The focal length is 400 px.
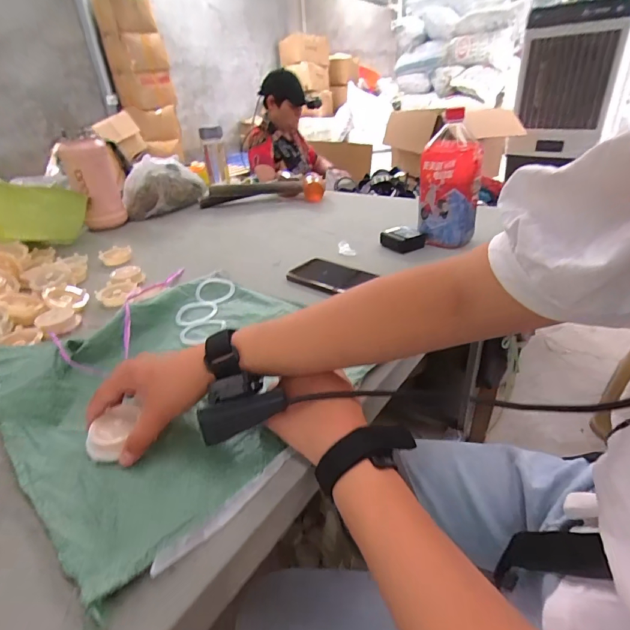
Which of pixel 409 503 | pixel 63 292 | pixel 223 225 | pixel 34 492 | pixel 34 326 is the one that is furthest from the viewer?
pixel 223 225

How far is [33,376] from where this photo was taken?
39.9 centimetres

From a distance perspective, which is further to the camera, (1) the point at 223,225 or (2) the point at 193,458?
(1) the point at 223,225

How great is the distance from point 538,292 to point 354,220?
63.6 centimetres

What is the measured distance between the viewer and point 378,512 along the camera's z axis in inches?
10.80

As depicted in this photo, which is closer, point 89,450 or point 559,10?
point 89,450

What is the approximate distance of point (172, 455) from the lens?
348 mm

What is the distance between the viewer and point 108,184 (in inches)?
34.63

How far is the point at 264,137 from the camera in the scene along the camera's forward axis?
1681 millimetres

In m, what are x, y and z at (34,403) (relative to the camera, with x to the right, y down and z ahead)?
(-0.266, 0.084, 0.379)

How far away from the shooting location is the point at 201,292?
0.60m

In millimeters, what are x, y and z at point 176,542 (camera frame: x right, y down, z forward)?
(-94, 155, 272)

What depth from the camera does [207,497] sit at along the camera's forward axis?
30.4 centimetres

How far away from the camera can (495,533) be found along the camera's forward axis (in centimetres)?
40.3

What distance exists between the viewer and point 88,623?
23.9 cm

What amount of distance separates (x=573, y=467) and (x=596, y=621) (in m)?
0.20

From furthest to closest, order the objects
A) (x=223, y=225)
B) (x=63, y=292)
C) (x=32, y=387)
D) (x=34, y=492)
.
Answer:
(x=223, y=225)
(x=63, y=292)
(x=32, y=387)
(x=34, y=492)

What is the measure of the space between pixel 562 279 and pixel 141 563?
1.029 feet

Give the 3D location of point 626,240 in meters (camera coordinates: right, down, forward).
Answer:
(0.154, -0.037, 0.198)

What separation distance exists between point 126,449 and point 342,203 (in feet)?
2.58

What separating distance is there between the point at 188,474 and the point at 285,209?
0.79 metres

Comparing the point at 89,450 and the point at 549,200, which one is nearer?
the point at 549,200

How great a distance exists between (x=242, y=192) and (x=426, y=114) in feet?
5.93
